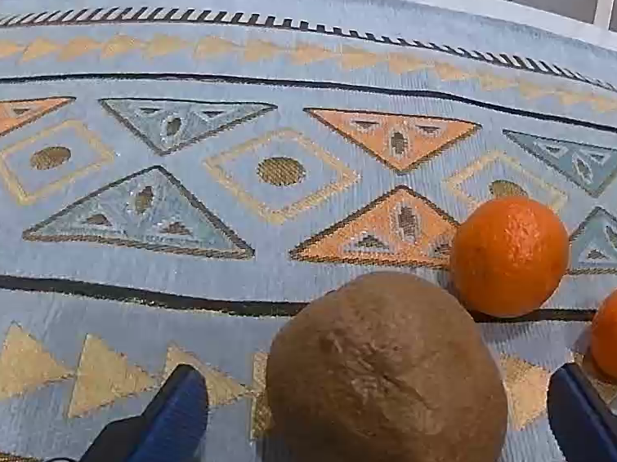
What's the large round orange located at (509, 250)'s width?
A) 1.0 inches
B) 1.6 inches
B)
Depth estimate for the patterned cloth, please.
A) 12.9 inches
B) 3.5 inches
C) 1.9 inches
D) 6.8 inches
D)
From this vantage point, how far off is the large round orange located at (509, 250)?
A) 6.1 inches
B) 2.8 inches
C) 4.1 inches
A)
